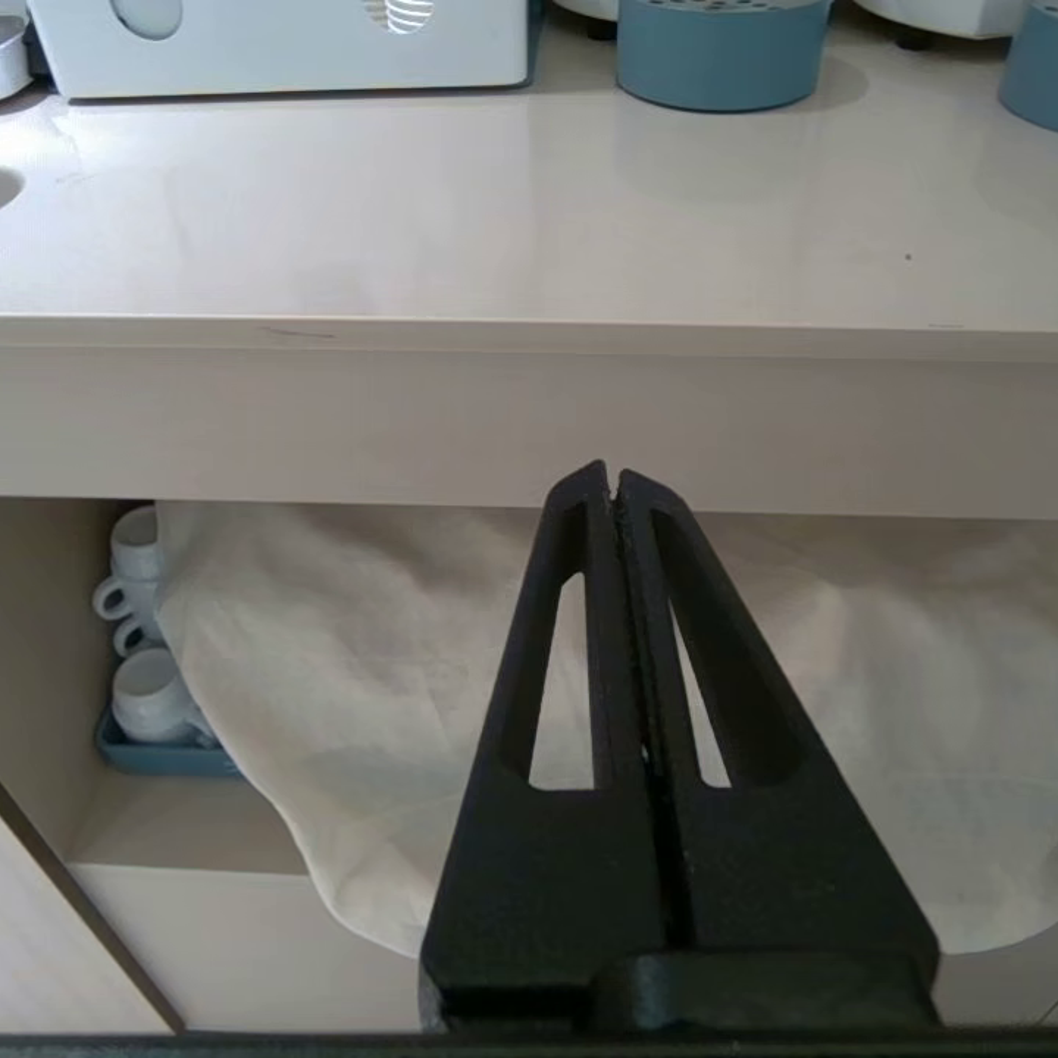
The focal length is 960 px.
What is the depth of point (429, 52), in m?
0.55
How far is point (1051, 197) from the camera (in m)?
0.45
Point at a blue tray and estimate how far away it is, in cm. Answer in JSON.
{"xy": [140, 758], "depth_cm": 78.2}
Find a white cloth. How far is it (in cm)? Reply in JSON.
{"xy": [335, 604], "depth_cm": 70.7}
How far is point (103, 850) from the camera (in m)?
0.75
